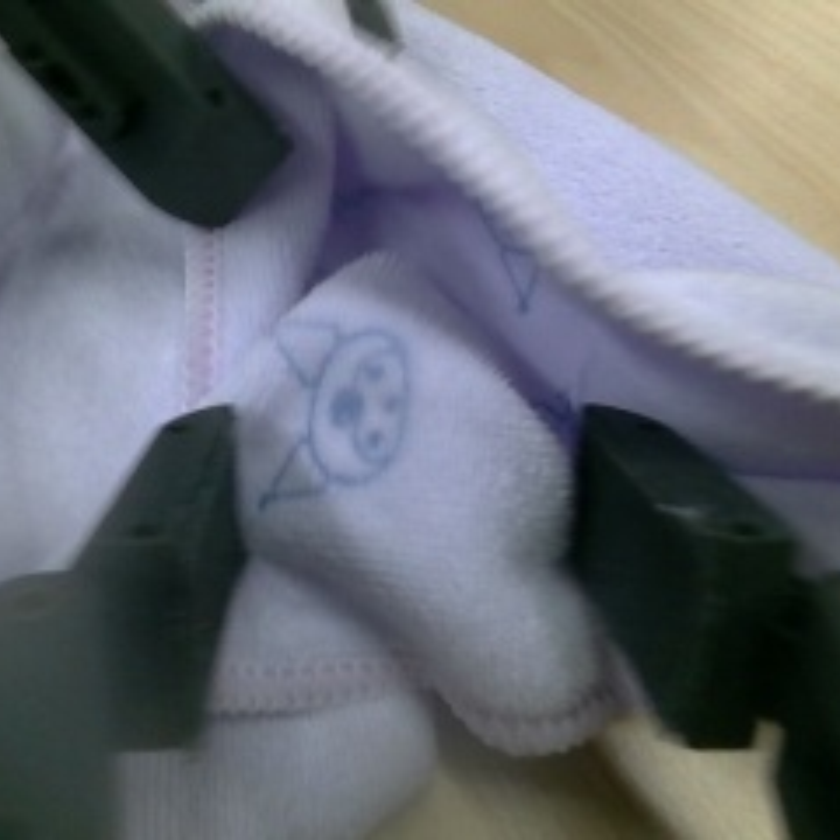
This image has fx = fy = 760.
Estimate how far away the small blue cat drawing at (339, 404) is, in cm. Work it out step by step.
Actual size ≈ 2.0 cm
Edge pixels: (331, 485), (347, 335)
Size in the image = sqrt((347 - 331)^2 + (485 - 335)^2) = 151 px
Depth = focal length * actual size / size in the image = 760 * 2.0 / 151 = 10.1 cm
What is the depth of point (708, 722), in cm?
7.2
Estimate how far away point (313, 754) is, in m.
0.094
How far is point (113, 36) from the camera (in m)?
0.106
